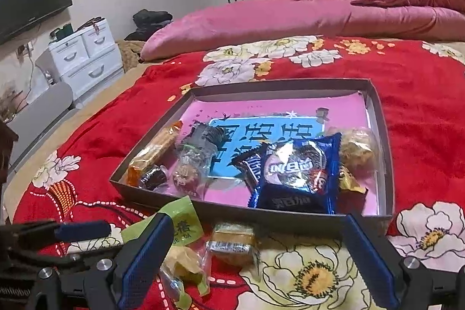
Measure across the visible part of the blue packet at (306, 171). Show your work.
Physical size: about 6.3 cm
Opposite edges: (261, 168), (339, 174)
Apparent size = sqrt((339 - 261)^2 + (174 - 168)^2) = 78 px
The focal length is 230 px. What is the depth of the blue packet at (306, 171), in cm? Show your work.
Distance from the camera = focal length * physical size / apparent size = 230 * 6.3 / 78 = 18.6 cm
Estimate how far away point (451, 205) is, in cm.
15.0
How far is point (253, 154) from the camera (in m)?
0.244
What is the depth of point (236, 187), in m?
0.238
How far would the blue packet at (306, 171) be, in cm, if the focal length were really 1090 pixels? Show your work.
Distance from the camera = focal length * physical size / apparent size = 1090 * 6.3 / 78 = 88.0 cm
